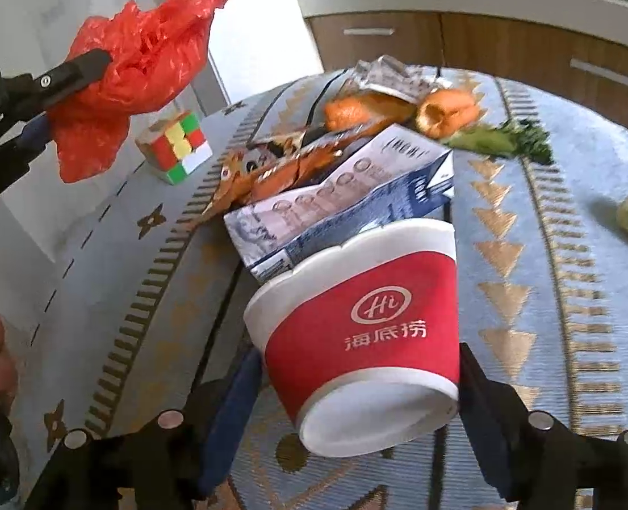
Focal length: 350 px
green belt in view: 0
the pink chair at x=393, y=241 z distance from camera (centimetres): can't see any pink chair
bag in view: 1
straight-line distance the surface at x=490, y=117 to the surface at x=540, y=89 (centimetres): 21.9
sensor-to-patterned tablecloth at x=586, y=351 distance (centimetres): 12.1
